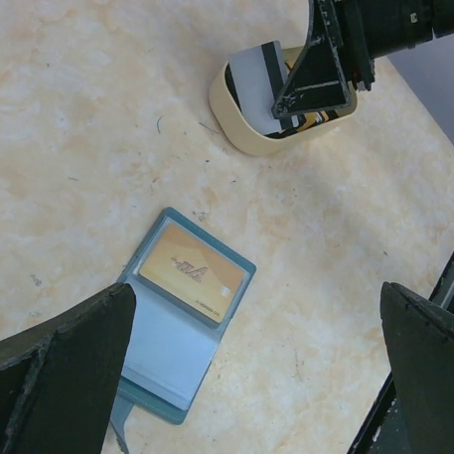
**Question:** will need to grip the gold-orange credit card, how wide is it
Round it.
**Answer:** 5 centimeters

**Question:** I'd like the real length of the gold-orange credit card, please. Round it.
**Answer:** 9 centimeters

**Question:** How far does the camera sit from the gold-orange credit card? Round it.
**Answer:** 38 centimeters

